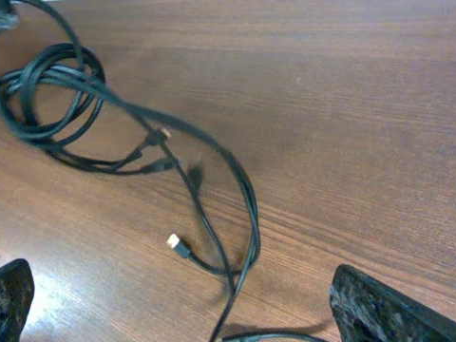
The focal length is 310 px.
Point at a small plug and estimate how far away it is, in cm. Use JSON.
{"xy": [175, 242], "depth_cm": 39.4}
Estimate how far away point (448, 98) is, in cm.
35.1
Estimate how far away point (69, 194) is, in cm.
50.4
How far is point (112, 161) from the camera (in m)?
0.500
